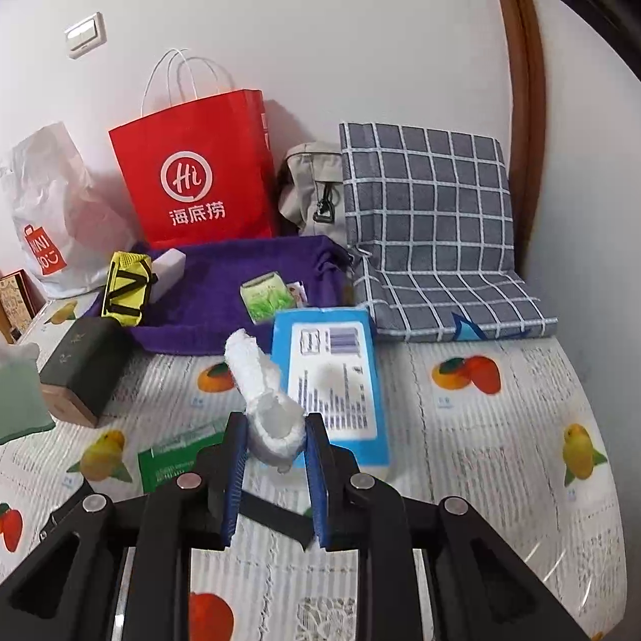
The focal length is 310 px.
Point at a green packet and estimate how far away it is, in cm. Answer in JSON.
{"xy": [264, 294], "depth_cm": 37.0}
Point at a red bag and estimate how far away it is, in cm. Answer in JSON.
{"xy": [196, 165], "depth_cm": 39.8}
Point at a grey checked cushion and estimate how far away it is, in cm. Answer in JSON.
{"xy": [426, 196], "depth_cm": 34.6}
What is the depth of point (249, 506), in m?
0.223
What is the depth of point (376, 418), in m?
0.206
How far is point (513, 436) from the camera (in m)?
0.220
